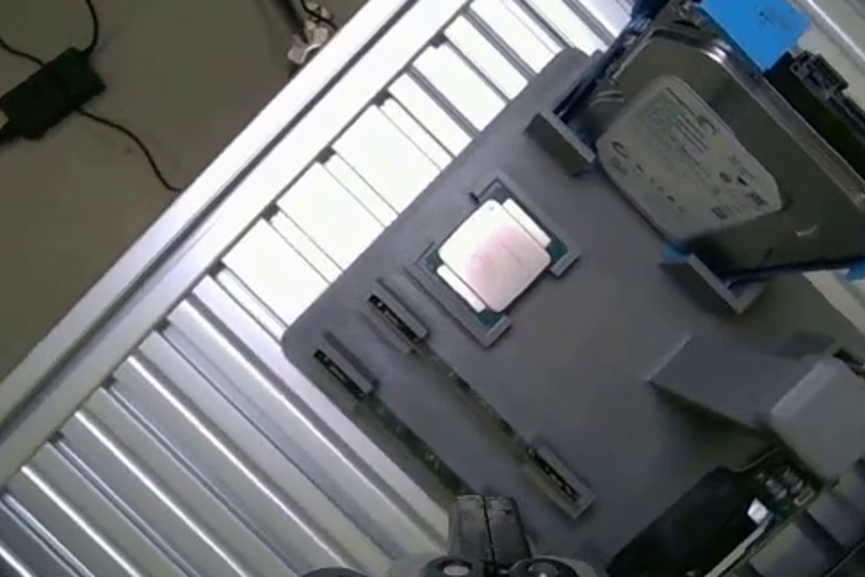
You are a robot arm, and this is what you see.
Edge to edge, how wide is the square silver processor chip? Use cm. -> 4.8
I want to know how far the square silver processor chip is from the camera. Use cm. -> 32.9
